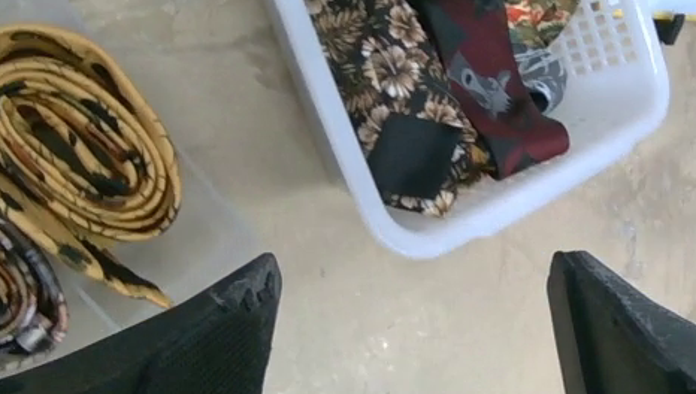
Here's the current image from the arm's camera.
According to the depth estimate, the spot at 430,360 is 453 mm from the camera.
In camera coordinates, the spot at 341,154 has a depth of 312 mm.
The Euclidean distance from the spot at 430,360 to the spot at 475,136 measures 175 mm.
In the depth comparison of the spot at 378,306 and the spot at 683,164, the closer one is the spot at 378,306.
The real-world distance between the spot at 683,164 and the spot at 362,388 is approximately 392 mm.
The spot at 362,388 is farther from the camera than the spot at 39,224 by 141 mm.
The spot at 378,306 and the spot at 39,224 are 217 mm apart.
